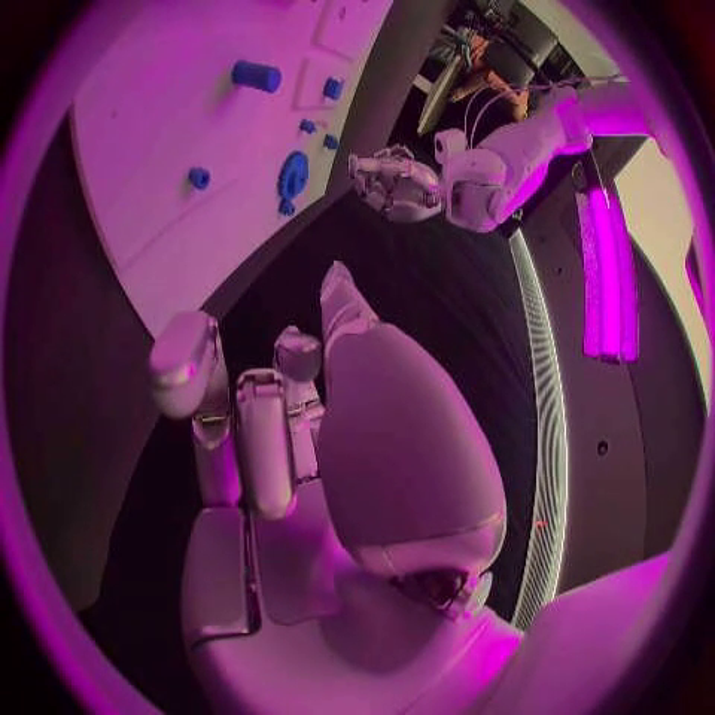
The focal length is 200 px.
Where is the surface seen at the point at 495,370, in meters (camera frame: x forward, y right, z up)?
(1.035, 0.870, -0.064)

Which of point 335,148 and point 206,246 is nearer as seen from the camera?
point 206,246

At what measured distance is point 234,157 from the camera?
137 millimetres

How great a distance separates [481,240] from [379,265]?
1.545m

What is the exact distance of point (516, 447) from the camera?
0.905m

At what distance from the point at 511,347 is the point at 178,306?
1719 millimetres

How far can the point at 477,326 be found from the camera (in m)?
1.097

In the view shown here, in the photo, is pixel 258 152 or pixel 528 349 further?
pixel 528 349

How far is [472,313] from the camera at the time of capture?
112.8cm

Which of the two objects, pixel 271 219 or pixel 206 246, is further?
pixel 271 219

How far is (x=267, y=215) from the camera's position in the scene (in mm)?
255

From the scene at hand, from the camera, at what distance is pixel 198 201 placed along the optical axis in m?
0.128

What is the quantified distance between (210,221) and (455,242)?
5.546ft

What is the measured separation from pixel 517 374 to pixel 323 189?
149.8 cm

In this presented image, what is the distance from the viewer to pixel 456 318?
104.2cm

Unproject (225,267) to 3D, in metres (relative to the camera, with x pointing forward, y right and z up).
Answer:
(0.227, -0.166, 0.095)

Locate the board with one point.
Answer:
[166,151]

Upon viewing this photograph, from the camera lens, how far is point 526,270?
182.5cm
